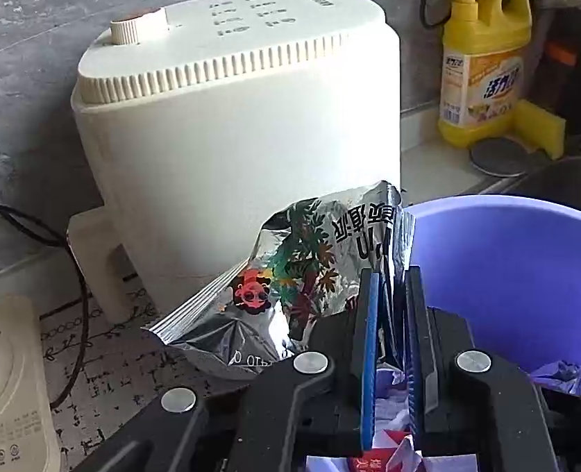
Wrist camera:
How big is the depth gap between pixel 452,263 and pixel 144,74 in centimetres? Number only. -> 5.8
How much more remote from the camera is pixel 577,146 than pixel 268,121 in centimetres? Number only. -> 31.7
what depth is pixel 393,468 at
Answer in centimetres. Number only. -> 21.8
depth of pixel 530,234
Answer in centimetres. Number only. -> 21.3
distance camera pixel 547,208
Answer in centimetres. Number only. -> 20.2
